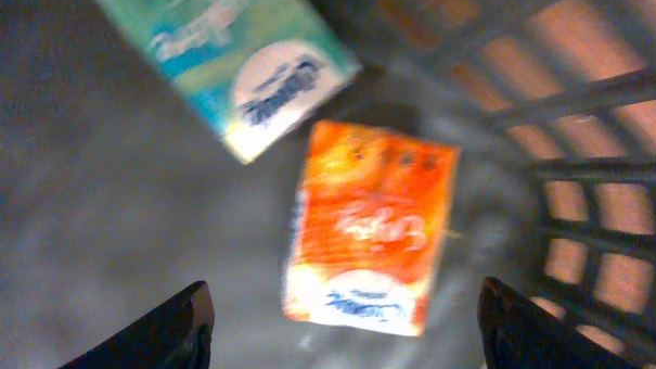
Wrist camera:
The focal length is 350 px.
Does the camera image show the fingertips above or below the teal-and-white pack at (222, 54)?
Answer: Below.
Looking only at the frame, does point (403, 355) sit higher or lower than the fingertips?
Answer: Lower.
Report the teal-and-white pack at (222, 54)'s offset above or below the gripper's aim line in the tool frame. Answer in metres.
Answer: Up by 0.057 m.
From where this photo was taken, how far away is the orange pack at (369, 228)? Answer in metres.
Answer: 0.126 m.
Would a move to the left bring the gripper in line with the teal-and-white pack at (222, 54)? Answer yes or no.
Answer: Yes.
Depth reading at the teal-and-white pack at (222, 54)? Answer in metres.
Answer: 0.111 m.
